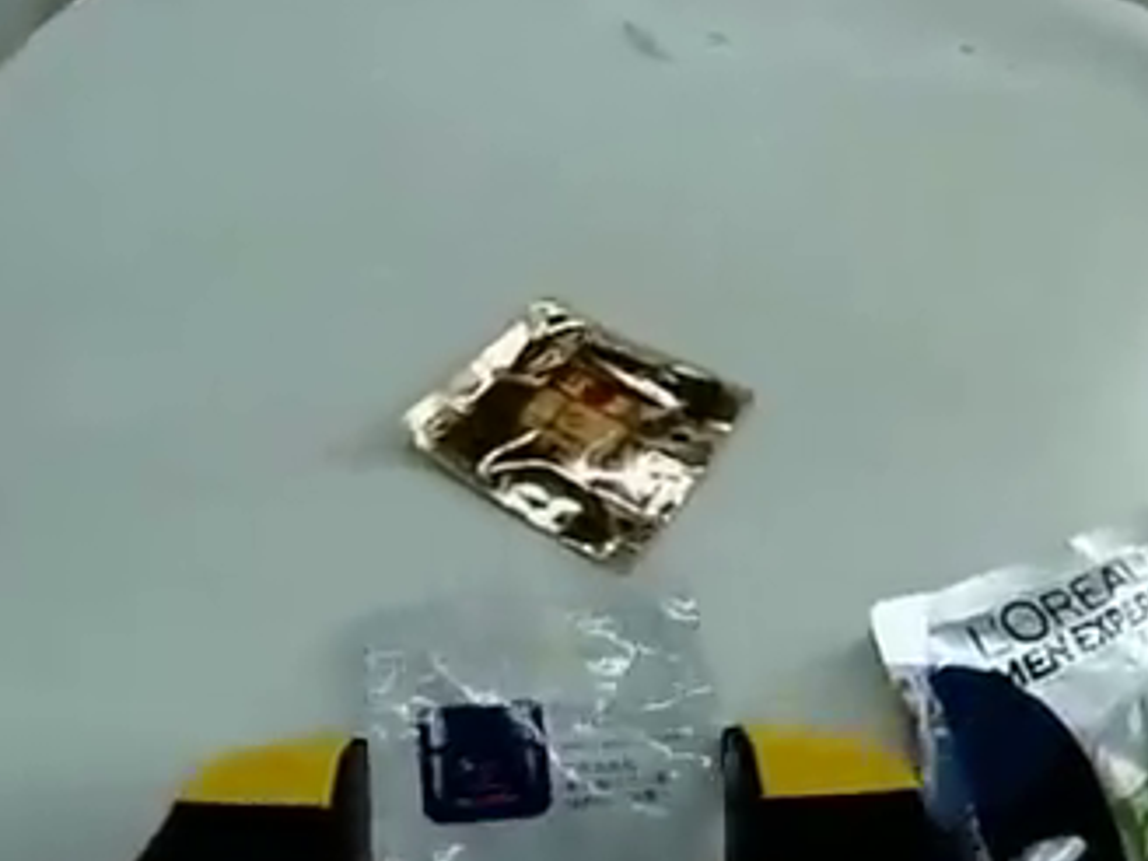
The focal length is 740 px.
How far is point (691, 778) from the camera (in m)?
0.111
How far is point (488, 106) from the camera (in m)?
0.301
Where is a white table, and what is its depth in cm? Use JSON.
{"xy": [117, 334], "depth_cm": 20.1}
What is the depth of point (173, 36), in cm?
39.9
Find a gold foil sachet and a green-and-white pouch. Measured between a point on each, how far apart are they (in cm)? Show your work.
Gold foil sachet: at (579, 425), depth ≈ 17.8 cm
Green-and-white pouch: at (1128, 771), depth ≈ 10.6 cm
Offset across the image ≈ 13.9 cm
Depth offset = 17.8 − 10.6 = 7.2 cm
Distance = √(offset across the image² + depth offset²) = √(13.9² + 7.2²) = 15.7 cm
